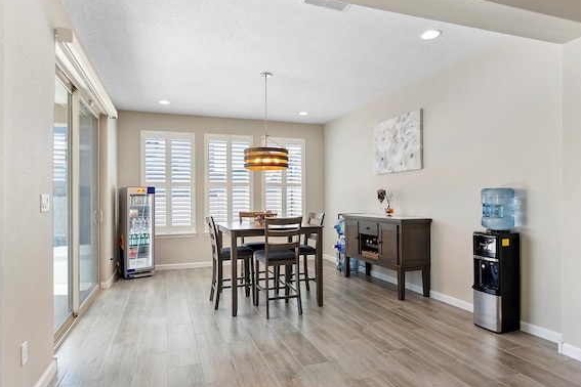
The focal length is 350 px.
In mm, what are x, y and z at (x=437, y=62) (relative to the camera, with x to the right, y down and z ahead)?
(1649, -1472, 3991)

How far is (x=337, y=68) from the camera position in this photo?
410cm

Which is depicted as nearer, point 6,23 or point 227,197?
point 6,23

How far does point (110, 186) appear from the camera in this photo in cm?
512

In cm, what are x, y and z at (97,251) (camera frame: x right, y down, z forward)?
(-264, 79, 474)

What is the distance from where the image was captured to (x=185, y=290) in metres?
4.66

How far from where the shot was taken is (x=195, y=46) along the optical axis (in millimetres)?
3463

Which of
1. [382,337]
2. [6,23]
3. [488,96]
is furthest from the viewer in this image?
[488,96]

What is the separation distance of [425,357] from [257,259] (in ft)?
6.46

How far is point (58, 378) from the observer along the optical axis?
2356 mm

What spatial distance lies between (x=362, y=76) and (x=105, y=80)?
3231 mm

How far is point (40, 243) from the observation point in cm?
221

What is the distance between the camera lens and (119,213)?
567 cm

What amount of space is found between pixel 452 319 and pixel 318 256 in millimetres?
1493

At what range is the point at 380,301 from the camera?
4.13 meters

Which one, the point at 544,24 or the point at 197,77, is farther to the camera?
the point at 197,77

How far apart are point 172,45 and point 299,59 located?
1.32 metres

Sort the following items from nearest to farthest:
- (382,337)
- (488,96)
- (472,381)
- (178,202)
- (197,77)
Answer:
(472,381), (382,337), (488,96), (197,77), (178,202)

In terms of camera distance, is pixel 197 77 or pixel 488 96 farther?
pixel 197 77

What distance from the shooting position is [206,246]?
20.6 feet

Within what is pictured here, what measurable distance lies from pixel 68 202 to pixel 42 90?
145 cm

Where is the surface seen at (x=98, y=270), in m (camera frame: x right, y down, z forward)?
(-2.63, 1.06, 4.74)

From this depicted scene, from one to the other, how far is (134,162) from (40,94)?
3853 millimetres
